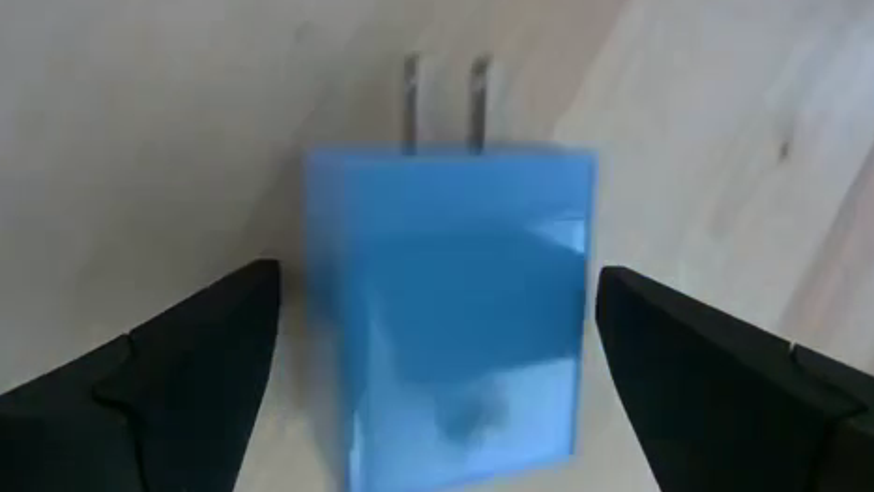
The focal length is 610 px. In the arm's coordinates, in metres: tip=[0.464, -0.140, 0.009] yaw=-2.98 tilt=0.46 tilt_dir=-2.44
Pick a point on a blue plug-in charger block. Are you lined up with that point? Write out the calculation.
Blue plug-in charger block: at (446, 231)
Where the gripper would land: (435, 289)
Offset right in the image ≈ -0.005 m
Offset up in the image ≈ 0.013 m
Image right, in the arm's axes = (cos(yaw), sin(yaw)) = (cos(-2.98), sin(-2.98)) = (-0.987, -0.161)
Image up, in the arm's axes = (-sin(yaw), cos(yaw)) = (0.161, -0.987)
Move = offset right × image right + offset up × image up = -0.005 × (-0.987, -0.161) + 0.013 × (0.161, -0.987) = (0.007, -0.012) m
Target = tip + move = (0.464, -0.140) + (0.007, -0.012) = (0.471, -0.152) m
Length of the move = √(0.007² + (-0.012)²) = 0.014 m
Lined up (within 0.02 m)? 0.014 < 0.02, so yes
